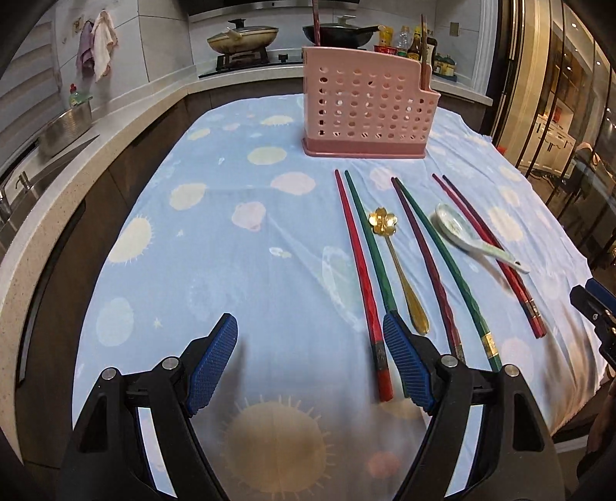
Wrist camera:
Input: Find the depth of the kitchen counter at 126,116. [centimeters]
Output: 41.0 cm.
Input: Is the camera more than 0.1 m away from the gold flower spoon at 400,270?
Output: Yes.
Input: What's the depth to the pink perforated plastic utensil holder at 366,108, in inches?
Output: 9.7 in.
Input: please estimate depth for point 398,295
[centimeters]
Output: 16.8 cm.
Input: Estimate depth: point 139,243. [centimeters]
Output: 20.0 cm.
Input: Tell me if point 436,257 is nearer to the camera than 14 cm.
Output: No.
